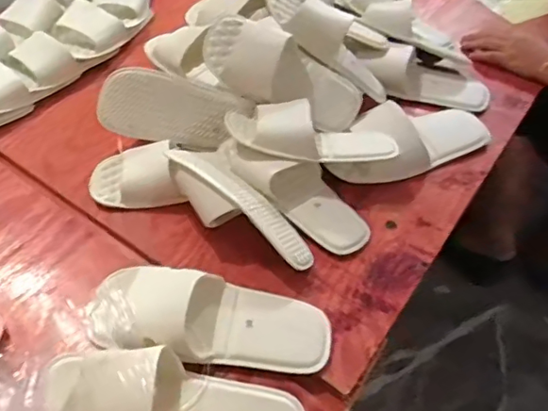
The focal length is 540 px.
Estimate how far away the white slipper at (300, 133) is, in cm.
72.6
